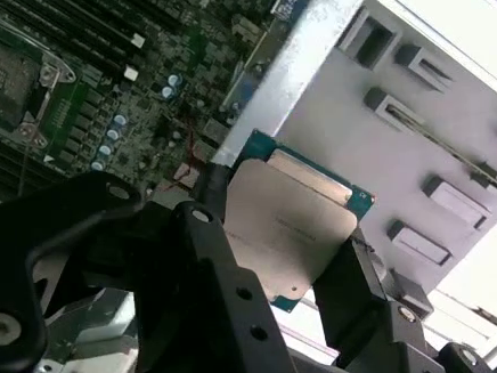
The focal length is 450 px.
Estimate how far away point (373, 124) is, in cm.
34.6
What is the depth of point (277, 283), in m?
0.153
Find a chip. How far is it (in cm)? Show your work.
Pixel: (292, 227)
Edge pixels: (227, 195), (334, 256)
Span in pixels = sqrt((334 - 227)**2 + (256 - 195)**2) = 123 px
Actual span ~ 4.0 cm
Distance = focal length * actual span / span in pixels = 450 * 4.0 / 123 = 14.6 cm
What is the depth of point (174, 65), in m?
0.317
